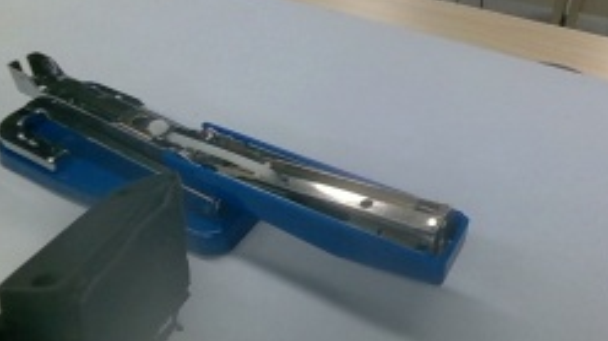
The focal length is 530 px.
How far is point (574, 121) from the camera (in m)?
0.272
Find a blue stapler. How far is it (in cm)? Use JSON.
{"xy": [82, 141], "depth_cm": 22.5}
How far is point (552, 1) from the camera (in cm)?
137.4
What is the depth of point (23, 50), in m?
0.326
